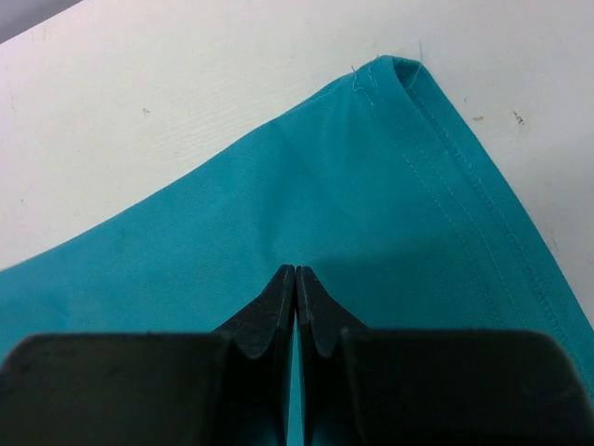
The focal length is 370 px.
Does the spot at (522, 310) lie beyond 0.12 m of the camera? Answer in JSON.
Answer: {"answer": true}
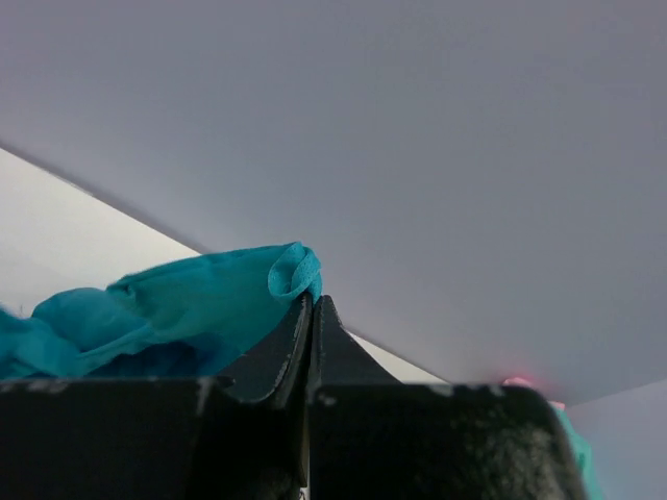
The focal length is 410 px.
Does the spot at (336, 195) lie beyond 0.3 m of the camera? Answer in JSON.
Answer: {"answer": true}
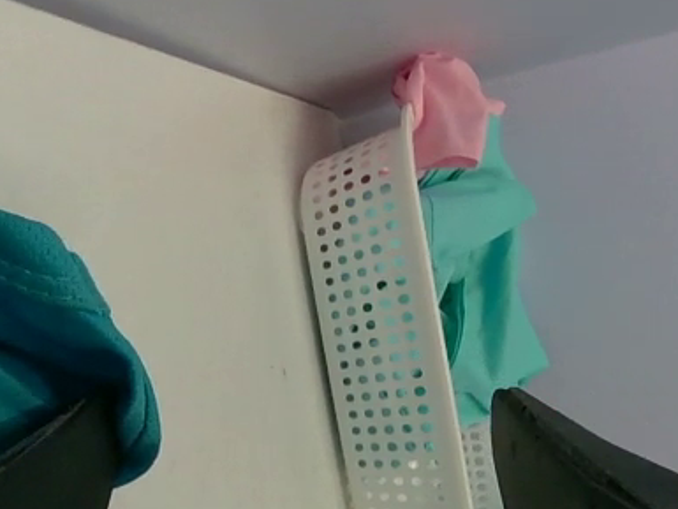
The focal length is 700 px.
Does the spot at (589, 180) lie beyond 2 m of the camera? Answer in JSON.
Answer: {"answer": false}
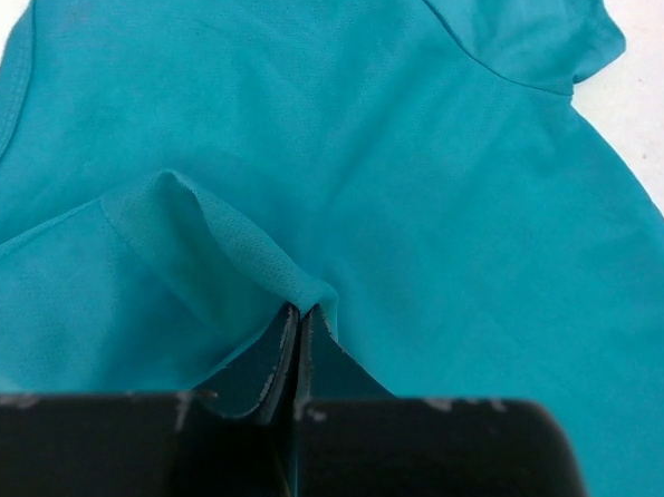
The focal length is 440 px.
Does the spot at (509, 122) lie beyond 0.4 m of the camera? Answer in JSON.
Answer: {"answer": false}
